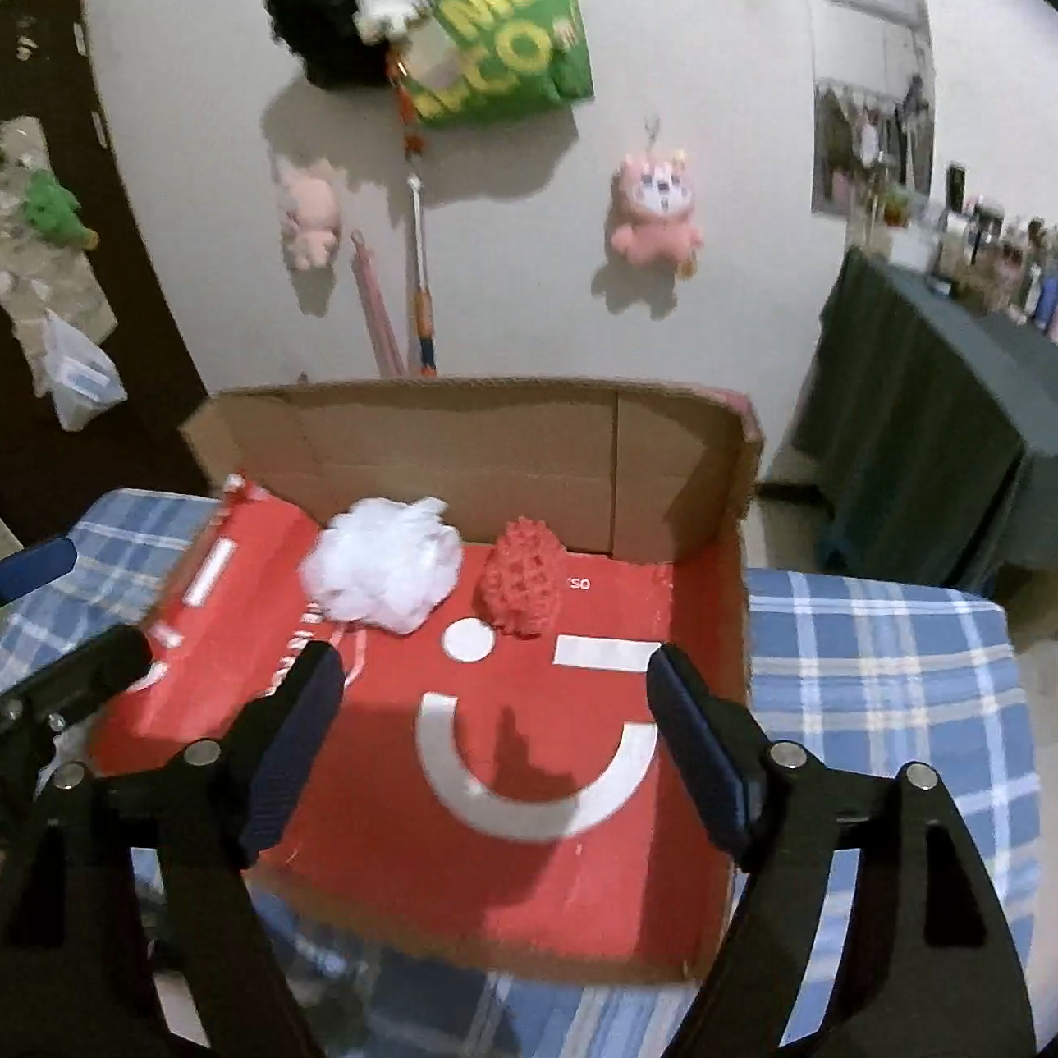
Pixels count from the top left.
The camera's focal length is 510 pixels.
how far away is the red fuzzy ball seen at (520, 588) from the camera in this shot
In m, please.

0.276

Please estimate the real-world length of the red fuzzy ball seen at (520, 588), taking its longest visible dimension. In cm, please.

7.1

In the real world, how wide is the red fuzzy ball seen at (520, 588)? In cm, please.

4.7

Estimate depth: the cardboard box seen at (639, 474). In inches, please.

11.3

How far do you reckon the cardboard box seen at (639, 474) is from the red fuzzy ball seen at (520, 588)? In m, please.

0.096

